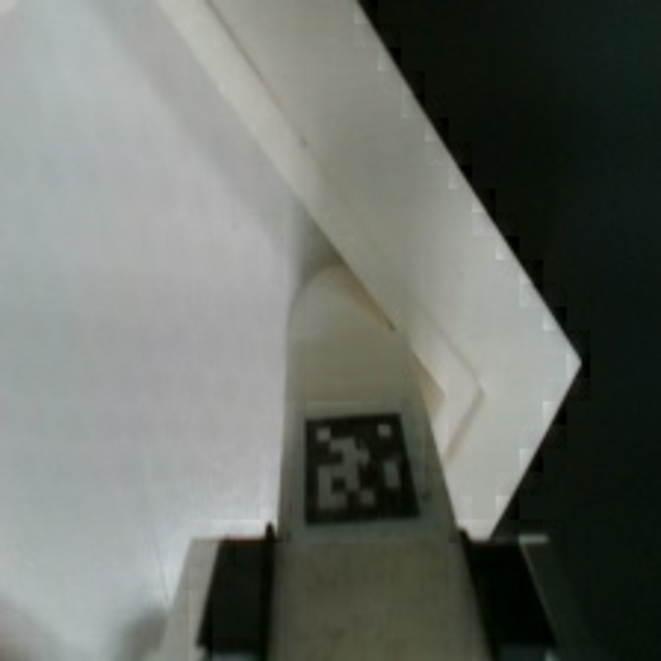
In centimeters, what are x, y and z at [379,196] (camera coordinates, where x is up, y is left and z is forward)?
(1.8, -1.1, 11.3)

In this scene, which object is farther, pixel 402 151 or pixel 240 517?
pixel 240 517

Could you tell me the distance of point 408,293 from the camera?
120 millimetres

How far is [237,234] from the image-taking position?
0.138 m

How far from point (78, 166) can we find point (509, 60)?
12.5cm

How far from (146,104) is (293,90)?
4.8 centimetres

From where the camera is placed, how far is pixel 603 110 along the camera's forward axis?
14.7 cm

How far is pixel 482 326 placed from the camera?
0.124 metres

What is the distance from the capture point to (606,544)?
18.5cm

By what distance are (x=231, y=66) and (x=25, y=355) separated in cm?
8.6

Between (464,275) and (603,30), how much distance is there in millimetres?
67

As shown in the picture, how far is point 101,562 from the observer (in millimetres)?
156

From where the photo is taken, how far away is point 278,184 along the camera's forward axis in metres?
0.137

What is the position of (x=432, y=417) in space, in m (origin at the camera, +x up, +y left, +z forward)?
(-0.014, -0.027, 0.128)

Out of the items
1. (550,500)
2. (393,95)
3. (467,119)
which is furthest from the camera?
(550,500)

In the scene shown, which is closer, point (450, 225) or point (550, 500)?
point (450, 225)

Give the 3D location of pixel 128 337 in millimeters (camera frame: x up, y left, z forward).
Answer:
(-2, 62, 141)

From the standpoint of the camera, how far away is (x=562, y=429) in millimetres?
171

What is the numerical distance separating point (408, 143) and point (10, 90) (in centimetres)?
10.4

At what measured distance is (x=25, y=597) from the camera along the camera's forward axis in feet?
0.512

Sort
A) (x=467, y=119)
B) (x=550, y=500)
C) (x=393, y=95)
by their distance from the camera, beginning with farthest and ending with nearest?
(x=550, y=500) > (x=467, y=119) > (x=393, y=95)

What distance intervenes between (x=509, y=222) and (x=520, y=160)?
0.037 ft

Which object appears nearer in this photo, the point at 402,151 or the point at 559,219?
the point at 402,151
